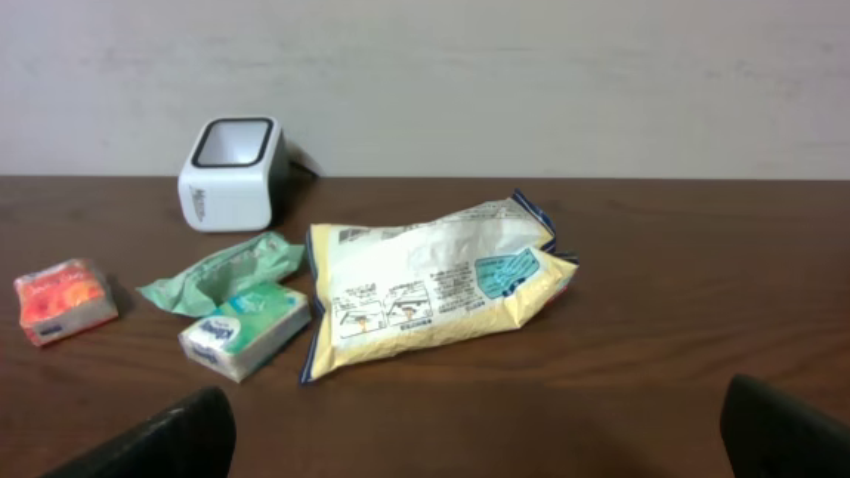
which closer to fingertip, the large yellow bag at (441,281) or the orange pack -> the large yellow bag
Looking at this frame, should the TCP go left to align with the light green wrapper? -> yes
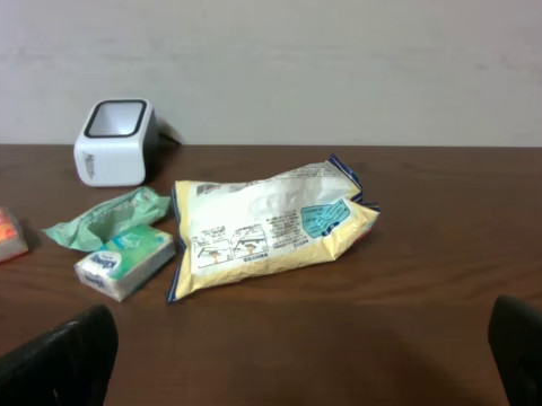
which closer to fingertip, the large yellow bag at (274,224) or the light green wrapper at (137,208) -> the large yellow bag
